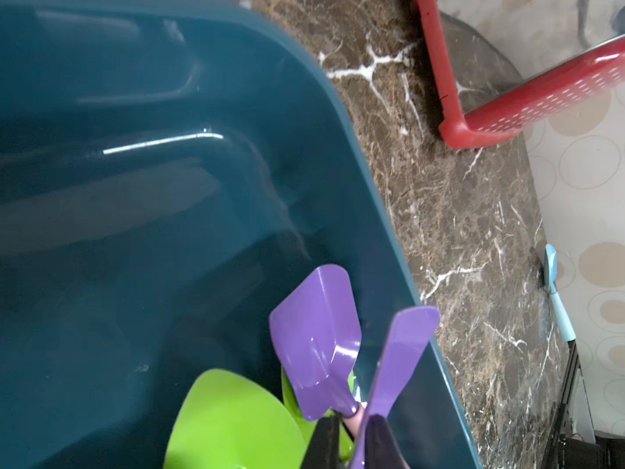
Input: Along the approach axis only, how far from the fingertips to the purple shovel at 315,324?
Output: 0.08 m
Input: Left or right: which way must the jaws travel to line up with the purple shovel at 315,324?
Output: left
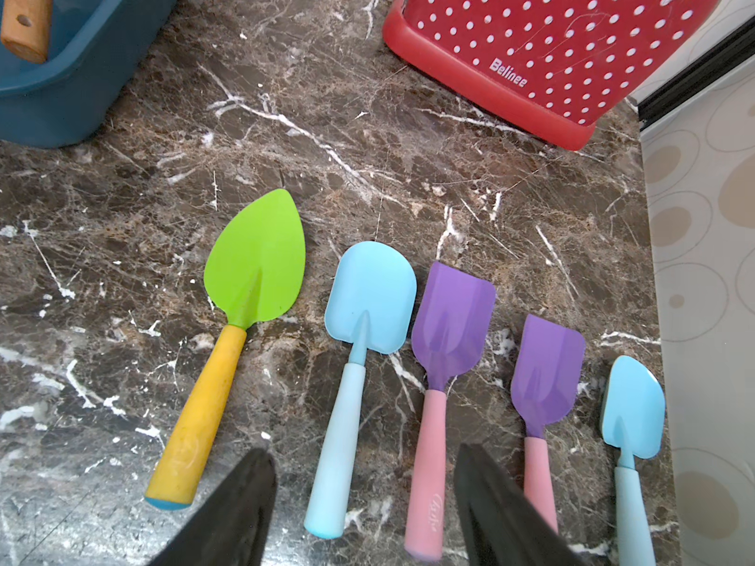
Input: Along the approach axis only, how far from the fingertips to the purple shovel at 459,297?
Output: 0.18 m
Input: Left or right: which way must the jaws travel to line up with the pale blue shovel at 633,417?
Output: right
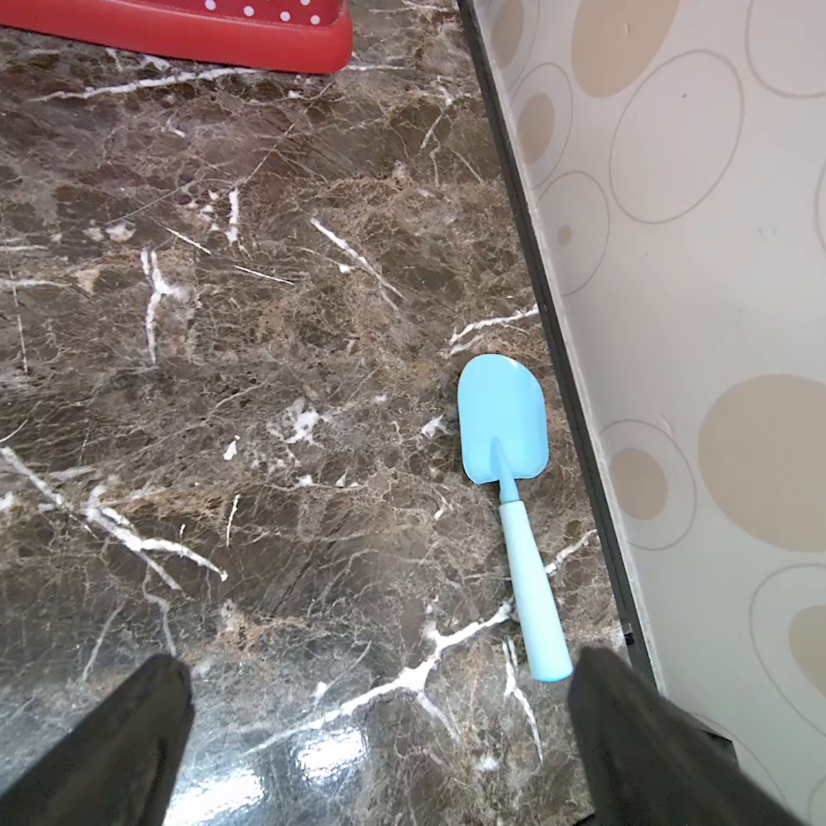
Input: Along the approach axis only, how far from the fingertips to the pale blue shovel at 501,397?
Output: 0.23 m
Input: Left or right: which way must the jaws travel to line up with the red polka-dot toaster?
Output: left
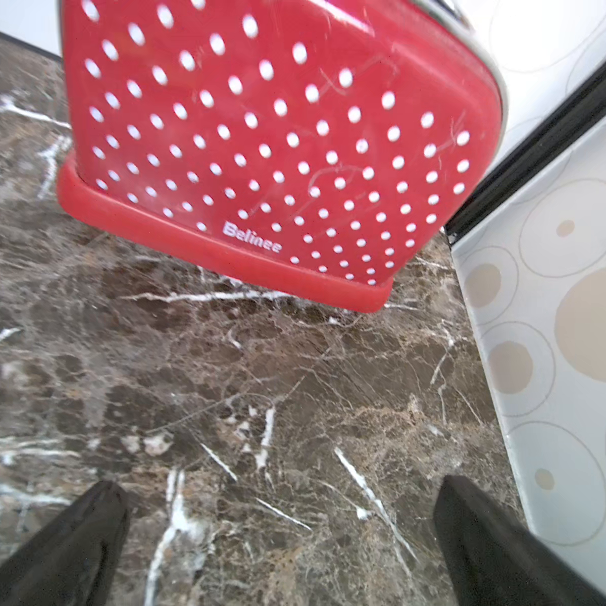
Input: Along the approach axis only, how far from the fingertips to the red polka-dot toaster?
Output: 0.14 m
